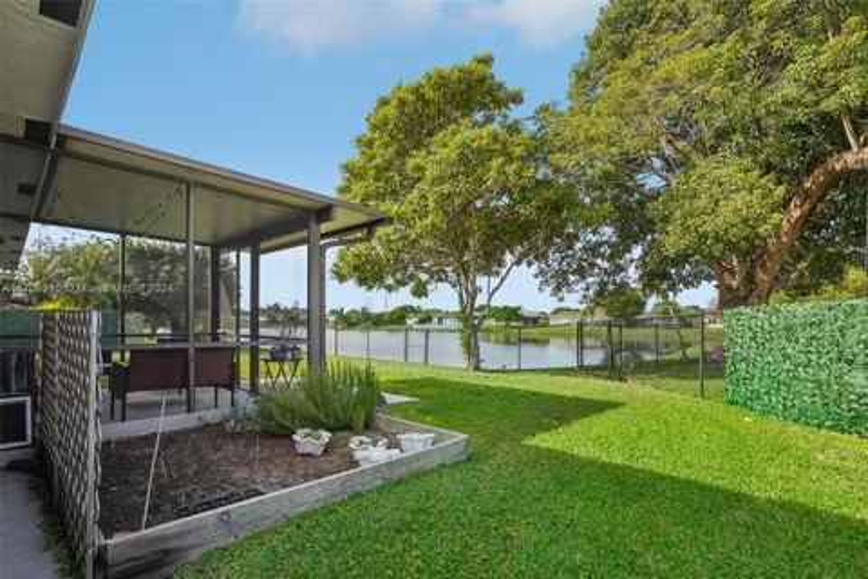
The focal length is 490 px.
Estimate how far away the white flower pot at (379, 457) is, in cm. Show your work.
Endpoints: (354, 458), (400, 451)
Physical span ≈ 35.3 cm
Apparent span = √((400 − 354)² + (458 − 451)²) = 47 px
Distance = focal length × physical span / apparent span = 490 × 35.3 / 47 = 368.0 cm
